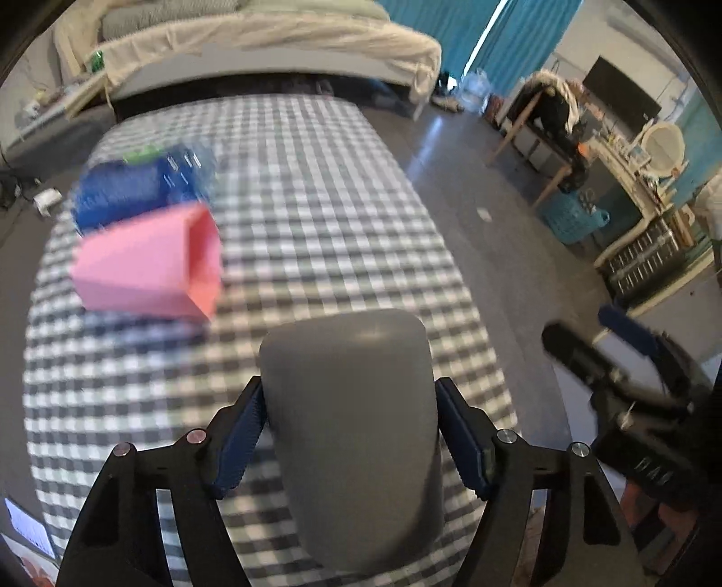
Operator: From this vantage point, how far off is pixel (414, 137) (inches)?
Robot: 53.9 in
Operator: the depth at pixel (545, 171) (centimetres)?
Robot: 169.9 cm
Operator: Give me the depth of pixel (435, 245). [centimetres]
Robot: 24.2 cm
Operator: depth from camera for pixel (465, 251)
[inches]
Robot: 40.0 in
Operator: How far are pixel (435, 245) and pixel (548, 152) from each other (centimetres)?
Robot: 236.5 cm
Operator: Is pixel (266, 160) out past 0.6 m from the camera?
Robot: no
